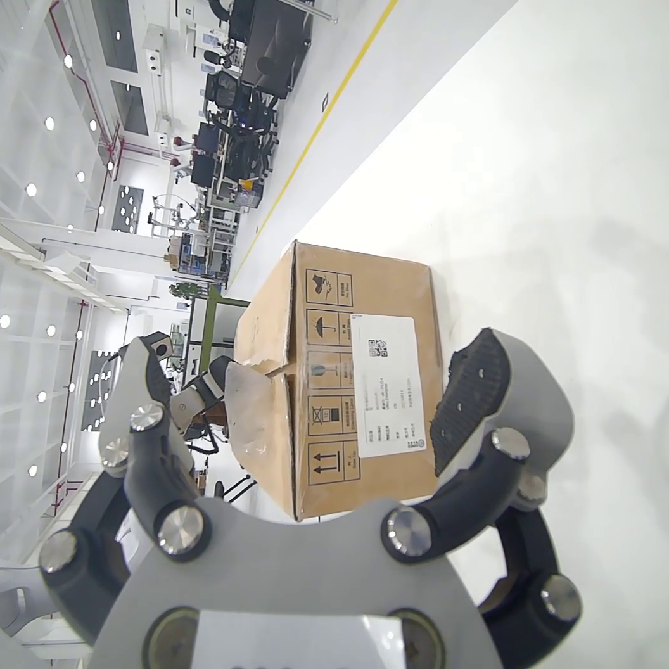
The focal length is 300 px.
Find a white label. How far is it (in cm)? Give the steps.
Position in the image: (389, 407)
Opposite edges: (384, 315), (393, 454)
Span in the image = sqrt((393 - 384)^2 + (454 - 315)^2) = 139 px
Physical span: about 13.2 cm
Depth = focal length * physical span / span in the image = 300 * 13.2 / 139 = 28.5 cm
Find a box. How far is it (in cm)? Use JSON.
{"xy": [341, 331], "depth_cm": 27.7}
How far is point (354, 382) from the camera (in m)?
0.28
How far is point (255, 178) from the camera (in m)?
4.00
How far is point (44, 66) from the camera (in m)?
4.31
